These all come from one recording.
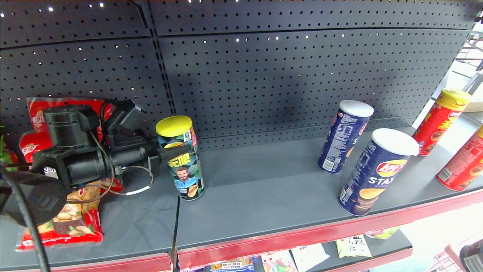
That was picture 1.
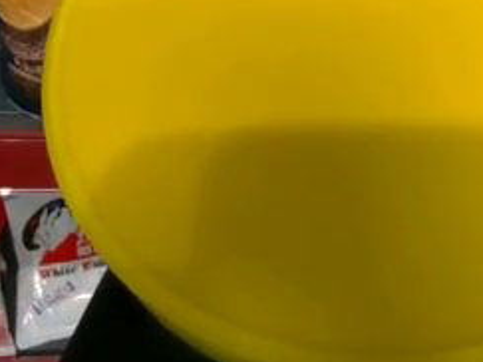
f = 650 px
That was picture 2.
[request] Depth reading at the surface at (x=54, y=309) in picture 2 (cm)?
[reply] 72.7 centimeters
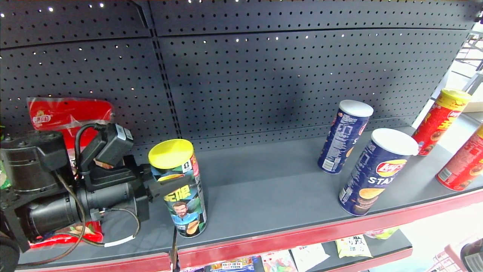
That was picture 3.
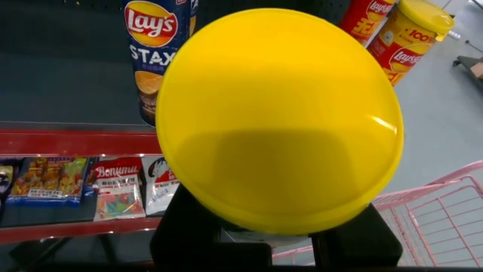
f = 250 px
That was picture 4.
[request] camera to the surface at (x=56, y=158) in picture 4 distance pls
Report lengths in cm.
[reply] 69.7 centimeters
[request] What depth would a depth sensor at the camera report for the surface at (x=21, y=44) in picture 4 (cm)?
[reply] 41.4 centimeters
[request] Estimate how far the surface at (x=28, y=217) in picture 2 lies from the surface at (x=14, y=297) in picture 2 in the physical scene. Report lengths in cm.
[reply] 8.6 centimeters
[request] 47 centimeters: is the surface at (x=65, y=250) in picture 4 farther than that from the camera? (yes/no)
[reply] Yes
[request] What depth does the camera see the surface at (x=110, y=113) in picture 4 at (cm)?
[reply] 36.9 centimeters
